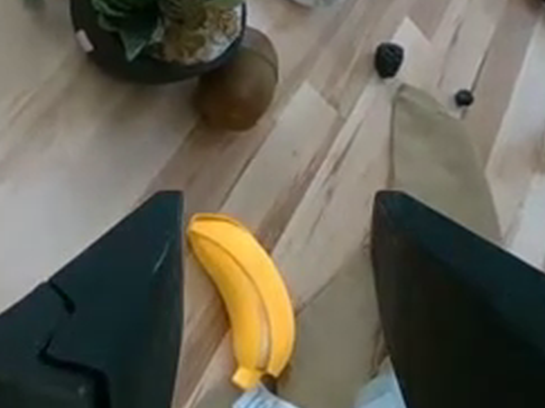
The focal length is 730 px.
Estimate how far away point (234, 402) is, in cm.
39.9
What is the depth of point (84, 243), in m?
0.39
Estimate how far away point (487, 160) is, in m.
0.62
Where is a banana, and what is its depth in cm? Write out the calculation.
Location: (236, 263)
Edge pixels: (223, 216), (272, 375)
Span in the image = sqrt((272 - 223)^2 + (375 - 216)^2) = 166 px
True span: about 9.0 cm
Depth = focal length * true span / span in the image = 730 * 9.0 / 166 = 39.6 cm
